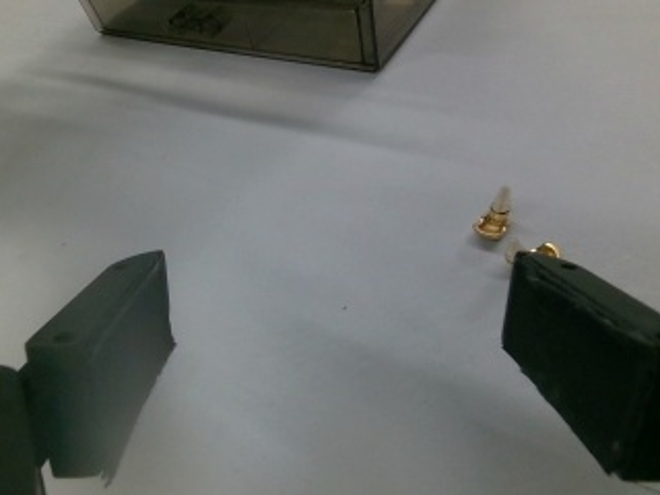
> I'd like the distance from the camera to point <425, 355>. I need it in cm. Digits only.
13.8
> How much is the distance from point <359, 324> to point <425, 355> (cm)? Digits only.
2.3
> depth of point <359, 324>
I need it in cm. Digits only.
14.7
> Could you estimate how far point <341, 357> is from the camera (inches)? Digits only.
5.6
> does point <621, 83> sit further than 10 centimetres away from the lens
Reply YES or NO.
YES
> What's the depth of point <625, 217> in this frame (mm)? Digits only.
154
